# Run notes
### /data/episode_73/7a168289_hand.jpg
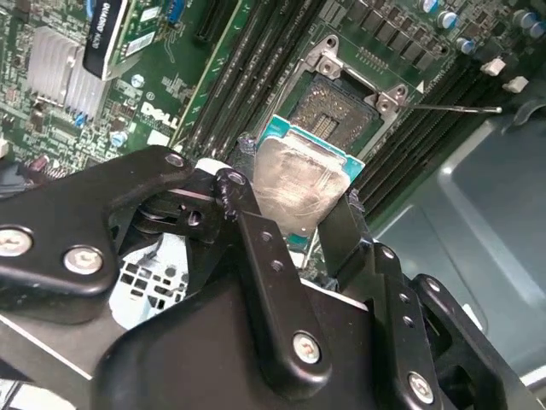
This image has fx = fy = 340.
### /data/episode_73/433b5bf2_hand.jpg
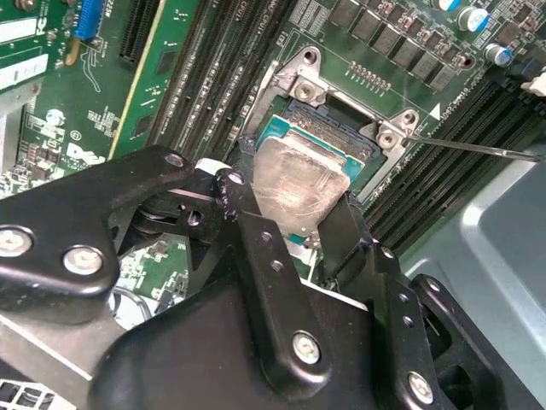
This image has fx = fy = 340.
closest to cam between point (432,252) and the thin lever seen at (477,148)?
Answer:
The thin lever seen at (477,148).
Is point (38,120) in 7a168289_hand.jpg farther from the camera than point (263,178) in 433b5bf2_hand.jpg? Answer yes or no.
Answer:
Yes.
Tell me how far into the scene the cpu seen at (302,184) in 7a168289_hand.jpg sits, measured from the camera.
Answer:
14.4 centimeters.
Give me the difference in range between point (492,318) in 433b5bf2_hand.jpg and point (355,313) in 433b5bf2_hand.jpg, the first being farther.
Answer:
6.4 centimeters.
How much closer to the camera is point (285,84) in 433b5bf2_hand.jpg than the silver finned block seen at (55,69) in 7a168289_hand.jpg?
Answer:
5.2 centimeters.
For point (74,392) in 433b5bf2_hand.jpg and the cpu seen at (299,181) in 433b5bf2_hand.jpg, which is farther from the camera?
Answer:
The cpu seen at (299,181) in 433b5bf2_hand.jpg.
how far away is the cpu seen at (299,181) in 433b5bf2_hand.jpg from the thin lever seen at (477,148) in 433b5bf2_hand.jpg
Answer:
6.8 centimeters.
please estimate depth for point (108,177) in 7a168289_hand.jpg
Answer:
8.3 centimeters.
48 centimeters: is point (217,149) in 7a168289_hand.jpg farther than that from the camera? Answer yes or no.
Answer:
No.
